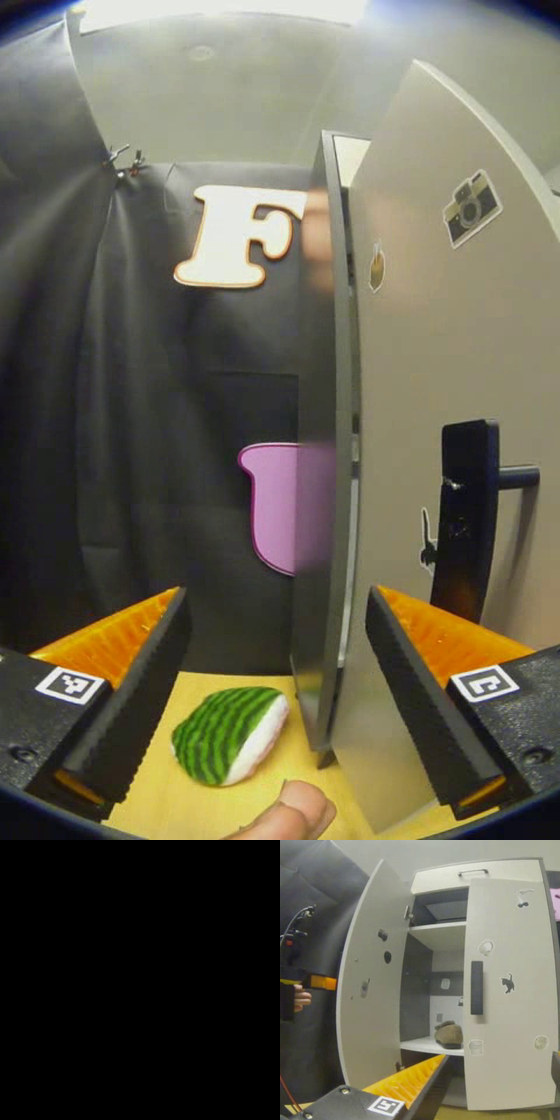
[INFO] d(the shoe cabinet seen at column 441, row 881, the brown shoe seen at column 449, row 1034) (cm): 62.6
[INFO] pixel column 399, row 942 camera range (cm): 64.7
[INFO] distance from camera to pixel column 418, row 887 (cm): 71.3
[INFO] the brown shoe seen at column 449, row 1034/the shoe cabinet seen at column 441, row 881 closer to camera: brown shoe
